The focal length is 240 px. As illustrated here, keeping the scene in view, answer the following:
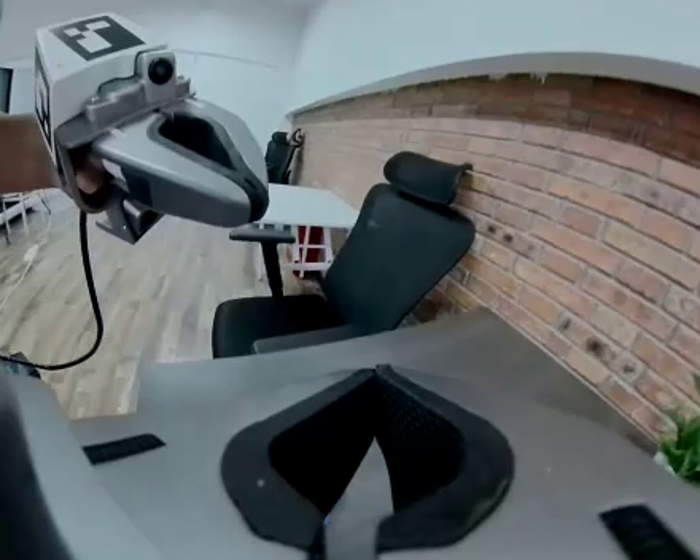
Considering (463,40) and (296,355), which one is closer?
(296,355)

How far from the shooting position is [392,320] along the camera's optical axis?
2.388 feet

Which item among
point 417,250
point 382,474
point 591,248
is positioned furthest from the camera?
point 417,250

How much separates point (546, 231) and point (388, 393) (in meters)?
0.623

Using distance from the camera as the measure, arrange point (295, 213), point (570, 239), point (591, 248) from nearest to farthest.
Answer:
point (591, 248) → point (570, 239) → point (295, 213)

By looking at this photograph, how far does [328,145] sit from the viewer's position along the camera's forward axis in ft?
5.745

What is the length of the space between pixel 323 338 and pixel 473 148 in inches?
27.96

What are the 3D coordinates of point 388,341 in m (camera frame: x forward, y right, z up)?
(0.475, 0.075, -0.122)

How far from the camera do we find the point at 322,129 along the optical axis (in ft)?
6.166

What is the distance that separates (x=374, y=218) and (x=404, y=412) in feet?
2.771

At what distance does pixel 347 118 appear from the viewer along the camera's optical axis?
1.441 metres

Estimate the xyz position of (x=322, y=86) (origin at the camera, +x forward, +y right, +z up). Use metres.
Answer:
(1.531, -0.251, 1.469)

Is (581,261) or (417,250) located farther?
(417,250)

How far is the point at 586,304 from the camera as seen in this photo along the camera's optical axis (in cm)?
40.6

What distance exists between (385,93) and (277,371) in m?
1.326

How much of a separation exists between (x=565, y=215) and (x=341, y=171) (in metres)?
1.380

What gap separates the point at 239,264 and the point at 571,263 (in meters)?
2.033

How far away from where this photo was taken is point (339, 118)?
1551 millimetres

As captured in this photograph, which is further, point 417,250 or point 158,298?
point 158,298

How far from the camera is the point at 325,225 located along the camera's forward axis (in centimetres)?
102.6

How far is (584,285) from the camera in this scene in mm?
407

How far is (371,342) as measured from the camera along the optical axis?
46.5 cm

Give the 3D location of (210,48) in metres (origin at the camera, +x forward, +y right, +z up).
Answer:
(2.144, -1.932, 2.906)
